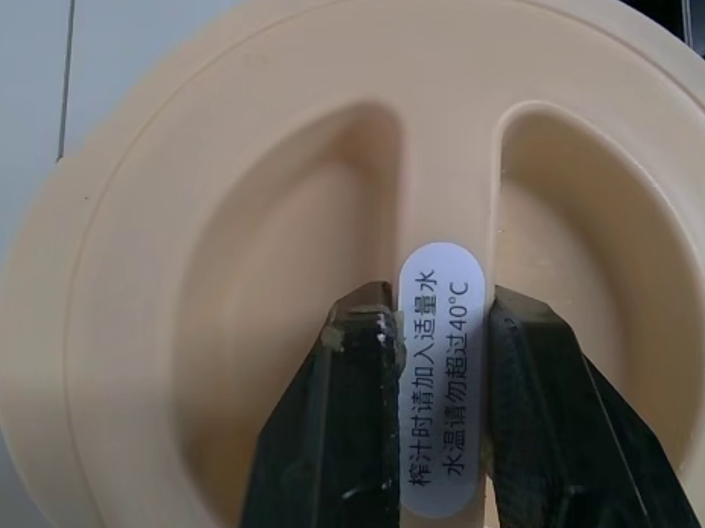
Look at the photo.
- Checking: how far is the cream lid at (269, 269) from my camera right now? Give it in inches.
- I'd say 4.4 inches.
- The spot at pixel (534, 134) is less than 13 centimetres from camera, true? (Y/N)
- Y
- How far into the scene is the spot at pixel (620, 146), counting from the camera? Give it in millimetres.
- Roughly 99 millimetres from the viewpoint.
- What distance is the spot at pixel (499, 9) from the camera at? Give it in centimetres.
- Close to 10.3 centimetres.
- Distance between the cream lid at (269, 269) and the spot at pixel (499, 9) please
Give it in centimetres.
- ~6.2 centimetres
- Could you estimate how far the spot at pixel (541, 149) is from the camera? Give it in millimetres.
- Approximately 107 millimetres.
